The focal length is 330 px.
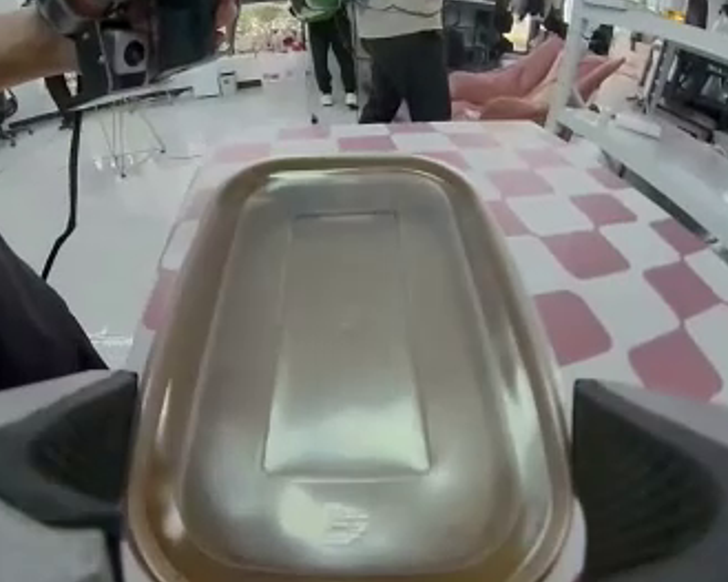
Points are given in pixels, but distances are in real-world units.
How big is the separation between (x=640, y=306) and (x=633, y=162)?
0.897 meters

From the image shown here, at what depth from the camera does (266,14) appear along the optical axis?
10.570 ft

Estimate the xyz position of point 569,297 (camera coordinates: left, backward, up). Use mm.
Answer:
(-180, -274, -12)

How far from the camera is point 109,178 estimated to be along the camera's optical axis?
1.904 metres

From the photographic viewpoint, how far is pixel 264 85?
3208mm

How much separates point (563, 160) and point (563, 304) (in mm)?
331

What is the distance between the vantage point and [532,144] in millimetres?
500

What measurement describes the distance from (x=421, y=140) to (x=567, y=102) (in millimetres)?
1000

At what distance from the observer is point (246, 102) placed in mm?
2864

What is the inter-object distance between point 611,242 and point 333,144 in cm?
39.5

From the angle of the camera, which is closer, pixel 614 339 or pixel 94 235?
pixel 614 339

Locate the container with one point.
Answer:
[352, 381]

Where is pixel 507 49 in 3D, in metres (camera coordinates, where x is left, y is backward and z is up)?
(-2.273, -3.994, 3.526)

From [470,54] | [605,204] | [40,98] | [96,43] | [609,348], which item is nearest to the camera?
[96,43]

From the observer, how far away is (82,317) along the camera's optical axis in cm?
120.2

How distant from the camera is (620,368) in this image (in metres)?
0.227

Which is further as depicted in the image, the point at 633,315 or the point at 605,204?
the point at 605,204

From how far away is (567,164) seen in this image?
45.5cm
